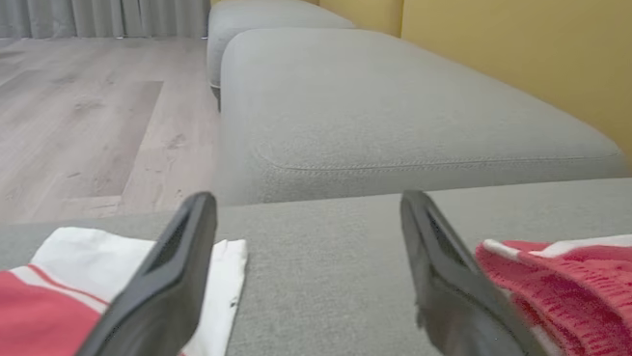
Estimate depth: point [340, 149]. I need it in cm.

That's 60.3 centimetres.

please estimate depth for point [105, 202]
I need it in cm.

It's 117.6 centimetres away.

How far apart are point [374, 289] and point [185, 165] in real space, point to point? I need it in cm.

I'd say 118.8 centimetres.

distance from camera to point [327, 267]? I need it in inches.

12.0 inches.

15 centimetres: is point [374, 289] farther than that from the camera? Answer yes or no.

yes

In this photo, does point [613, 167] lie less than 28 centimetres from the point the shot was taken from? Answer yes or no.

no

